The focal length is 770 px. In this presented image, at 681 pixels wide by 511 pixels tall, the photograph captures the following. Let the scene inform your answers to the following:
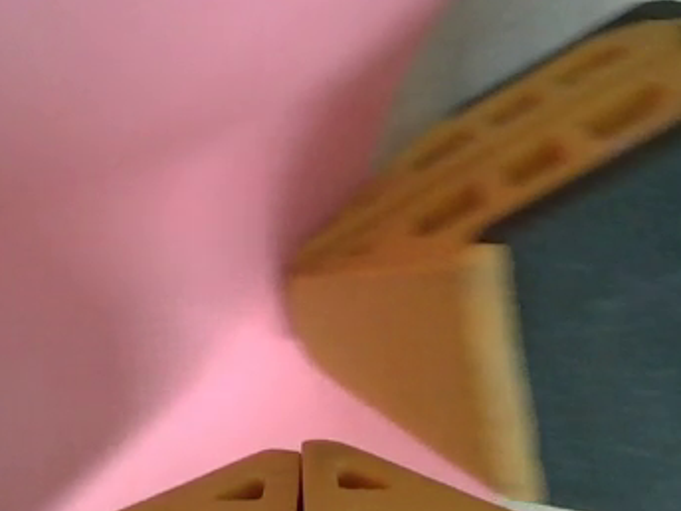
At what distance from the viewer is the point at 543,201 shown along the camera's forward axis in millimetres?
86

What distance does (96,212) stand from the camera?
0.089 meters

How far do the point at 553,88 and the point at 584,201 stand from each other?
0.036 metres

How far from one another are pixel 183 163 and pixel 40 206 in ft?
0.064

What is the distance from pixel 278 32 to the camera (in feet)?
0.333

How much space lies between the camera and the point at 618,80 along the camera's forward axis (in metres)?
0.101

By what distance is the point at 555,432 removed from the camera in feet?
0.309

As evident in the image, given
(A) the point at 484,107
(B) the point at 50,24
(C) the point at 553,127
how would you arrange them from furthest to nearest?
(A) the point at 484,107, (C) the point at 553,127, (B) the point at 50,24

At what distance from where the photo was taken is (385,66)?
0.119m

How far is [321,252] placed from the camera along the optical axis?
11.2cm

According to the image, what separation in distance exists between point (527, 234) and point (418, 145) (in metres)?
0.046

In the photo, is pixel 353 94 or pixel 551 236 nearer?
pixel 551 236

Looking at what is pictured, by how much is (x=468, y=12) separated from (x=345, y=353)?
6.3 cm

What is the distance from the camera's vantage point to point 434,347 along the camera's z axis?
0.312 ft

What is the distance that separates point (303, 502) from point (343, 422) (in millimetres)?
58

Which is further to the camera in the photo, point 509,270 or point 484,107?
point 484,107

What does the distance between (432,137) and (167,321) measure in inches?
2.07

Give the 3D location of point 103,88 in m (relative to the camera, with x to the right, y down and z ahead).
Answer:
(-0.027, -0.019, 0.085)

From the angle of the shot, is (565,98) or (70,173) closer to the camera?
(70,173)

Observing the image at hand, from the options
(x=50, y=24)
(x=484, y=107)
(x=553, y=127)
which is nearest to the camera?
(x=50, y=24)

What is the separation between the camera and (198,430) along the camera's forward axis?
0.363 feet

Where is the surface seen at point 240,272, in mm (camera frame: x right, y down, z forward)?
(-14, 2, 108)

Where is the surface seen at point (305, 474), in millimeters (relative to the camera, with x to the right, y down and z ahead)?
(-4, 23, 83)
